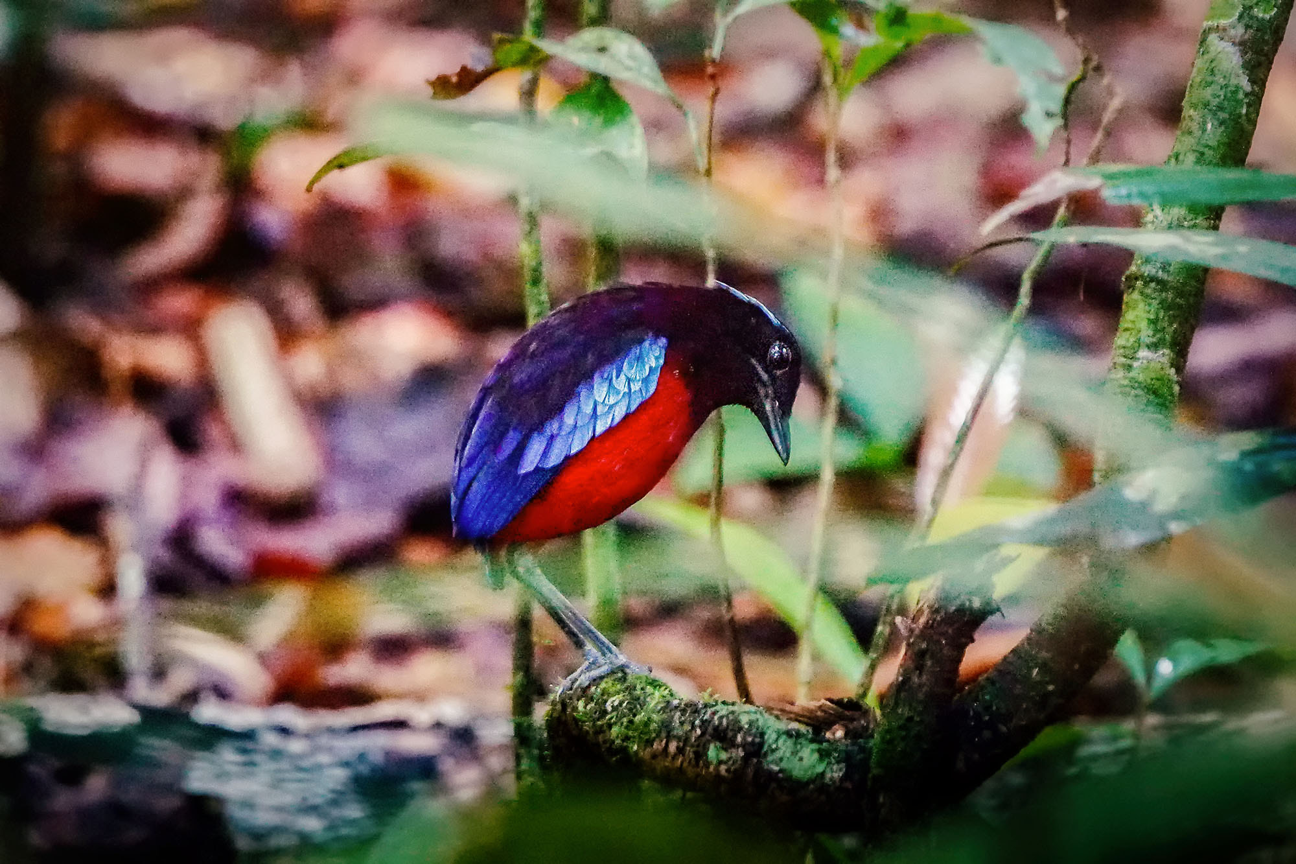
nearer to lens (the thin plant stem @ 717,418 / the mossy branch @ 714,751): mossy branch
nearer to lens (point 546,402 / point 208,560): point 546,402
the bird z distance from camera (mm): 504
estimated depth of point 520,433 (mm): 511
